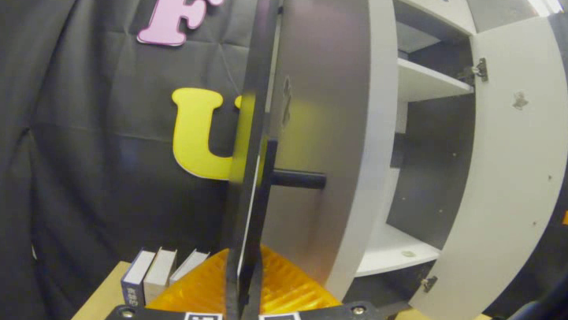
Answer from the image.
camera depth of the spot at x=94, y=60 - 0.356 m
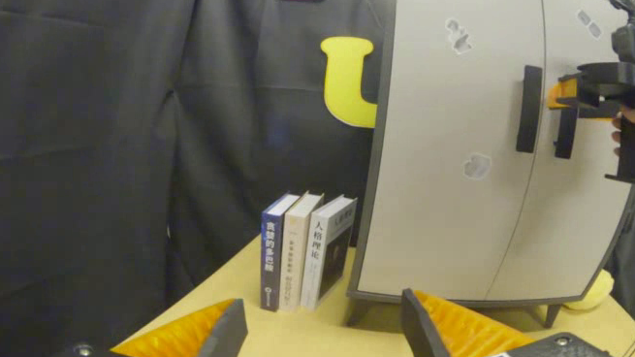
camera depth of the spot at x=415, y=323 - 0.126 m
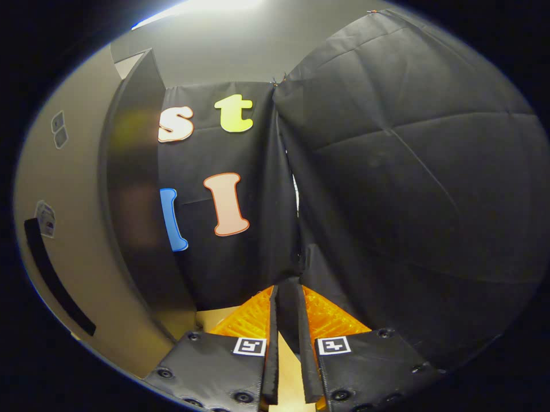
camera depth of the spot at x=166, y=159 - 0.707 m
